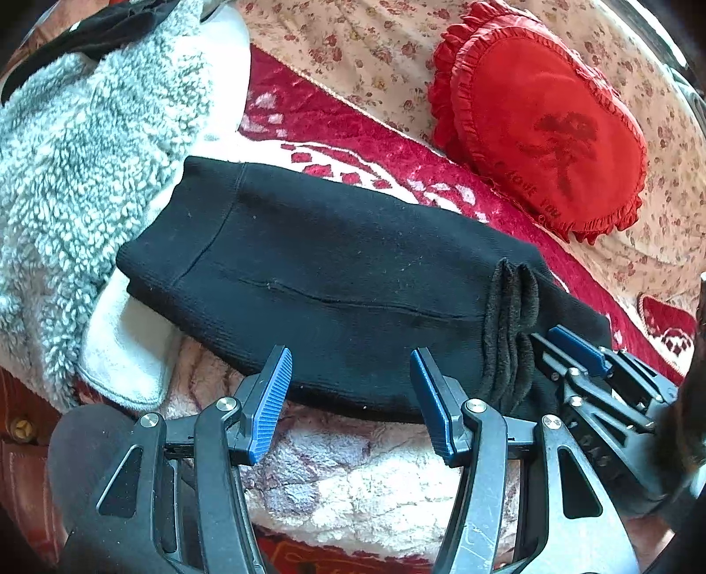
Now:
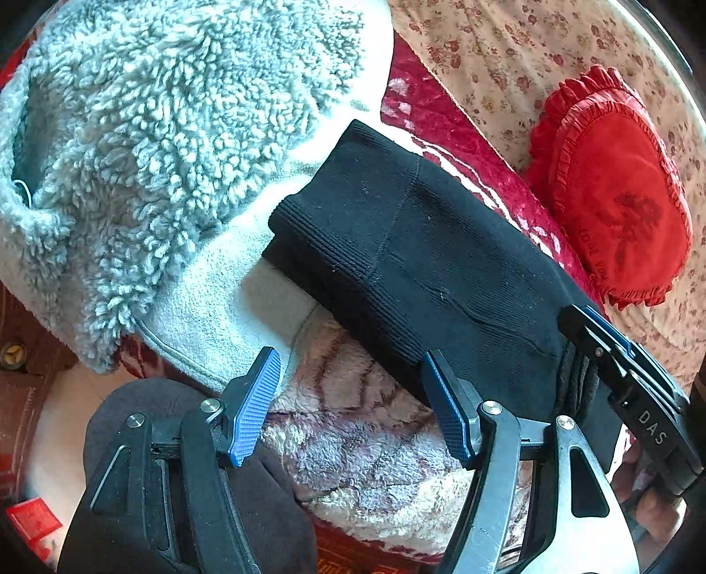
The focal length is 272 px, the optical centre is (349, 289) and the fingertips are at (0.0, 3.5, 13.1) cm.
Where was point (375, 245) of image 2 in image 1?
[188, 259]
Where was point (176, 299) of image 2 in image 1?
[90, 340]
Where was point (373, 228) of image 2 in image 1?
[191, 244]
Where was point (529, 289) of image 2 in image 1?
[397, 251]
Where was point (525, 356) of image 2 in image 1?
[405, 326]
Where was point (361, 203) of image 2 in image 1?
[185, 226]
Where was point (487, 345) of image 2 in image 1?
[346, 324]
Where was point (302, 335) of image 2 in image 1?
[169, 350]
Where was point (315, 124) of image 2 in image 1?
[167, 172]
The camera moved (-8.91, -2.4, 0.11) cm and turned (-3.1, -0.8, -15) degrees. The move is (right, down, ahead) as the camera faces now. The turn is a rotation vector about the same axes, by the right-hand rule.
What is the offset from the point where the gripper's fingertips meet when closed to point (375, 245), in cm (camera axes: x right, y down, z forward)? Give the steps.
Same point in image 1: (188, 259)
Lens distortion: too large to triangulate
Depth by eye: about 12.9 cm
Right of the camera = (x - centre x) * depth / focal length = (375 - 349) * 12.9 / 272 = 1.2 cm
Down from the camera = (y - centre y) * depth / focal length = (245 - 289) * 12.9 / 272 = -2.1 cm
Offset = (right, down, depth) - fingertips = (1.2, -2.1, 12.9) - (0.0, 3.5, 13.1) = (1.2, -5.6, -0.2) cm
If I closed now, would that point be between the fingertips? no
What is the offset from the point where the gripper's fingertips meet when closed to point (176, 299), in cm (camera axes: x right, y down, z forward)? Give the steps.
Same point in image 1: (90, 340)
Lens distortion: too large to triangulate
Depth by eye: about 12.1 cm
Right of the camera: about -9.0 cm
Down from the camera: about 0.5 cm
Offset = (right, down, depth) - fingertips = (-9.0, 0.5, 12.1) - (0.0, 3.5, 13.1) = (-9.0, -3.0, -1.0) cm
If I closed now, would that point be between the fingertips? no
